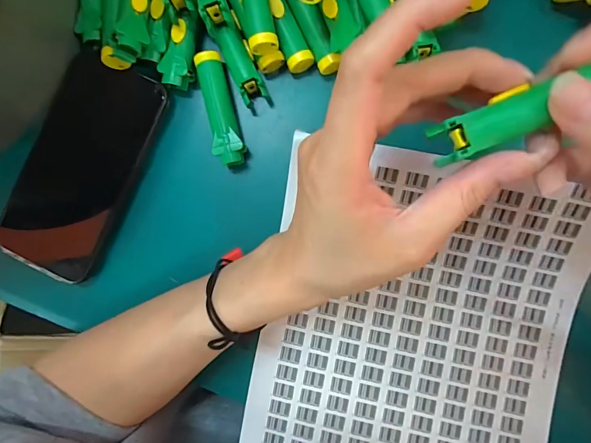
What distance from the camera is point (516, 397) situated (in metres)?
0.27

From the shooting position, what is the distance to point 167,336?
8.91 inches

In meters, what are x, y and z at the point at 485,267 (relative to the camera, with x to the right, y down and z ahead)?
(0.132, 0.032, 0.267)

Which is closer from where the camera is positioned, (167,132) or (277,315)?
(277,315)

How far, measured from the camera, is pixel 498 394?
27.4 centimetres

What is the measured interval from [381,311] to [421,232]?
128mm

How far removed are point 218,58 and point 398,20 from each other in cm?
17.9

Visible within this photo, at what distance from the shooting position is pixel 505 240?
0.26 metres

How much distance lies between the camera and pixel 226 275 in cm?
22.8

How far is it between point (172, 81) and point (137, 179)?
3.01 inches

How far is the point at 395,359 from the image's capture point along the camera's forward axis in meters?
0.28

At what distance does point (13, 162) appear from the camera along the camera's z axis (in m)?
0.28

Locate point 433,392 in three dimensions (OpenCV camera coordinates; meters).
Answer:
(0.098, 0.121, 0.277)

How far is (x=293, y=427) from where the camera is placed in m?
0.29

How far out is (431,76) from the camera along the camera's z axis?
155 mm

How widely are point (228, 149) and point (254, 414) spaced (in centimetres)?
19.6

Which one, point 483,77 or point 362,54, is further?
point 483,77

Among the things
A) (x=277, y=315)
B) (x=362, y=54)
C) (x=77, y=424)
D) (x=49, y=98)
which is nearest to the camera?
(x=362, y=54)

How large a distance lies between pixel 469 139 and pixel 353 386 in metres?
0.20

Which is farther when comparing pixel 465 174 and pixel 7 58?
pixel 7 58

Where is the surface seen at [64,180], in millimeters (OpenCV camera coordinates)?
(-197, -36, 328)

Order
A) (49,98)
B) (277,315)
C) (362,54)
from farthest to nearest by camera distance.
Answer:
(49,98) > (277,315) > (362,54)

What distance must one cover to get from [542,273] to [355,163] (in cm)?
19.3
